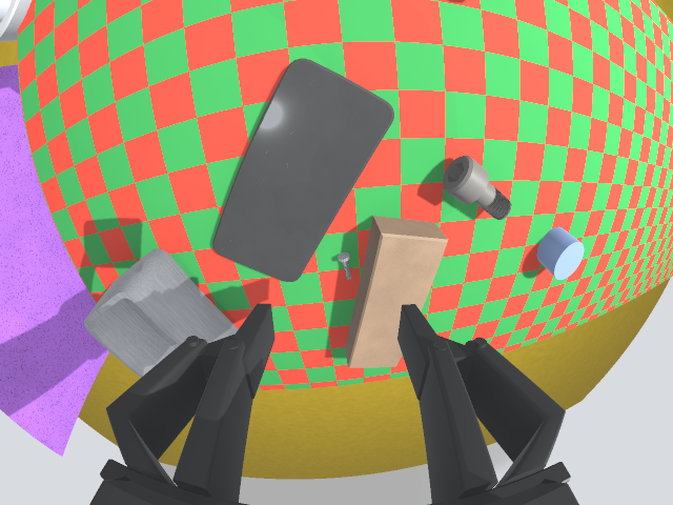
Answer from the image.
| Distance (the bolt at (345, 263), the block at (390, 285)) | 41 mm |
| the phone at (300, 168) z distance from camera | 173 mm |
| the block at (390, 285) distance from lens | 201 mm |
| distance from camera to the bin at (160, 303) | 177 mm |
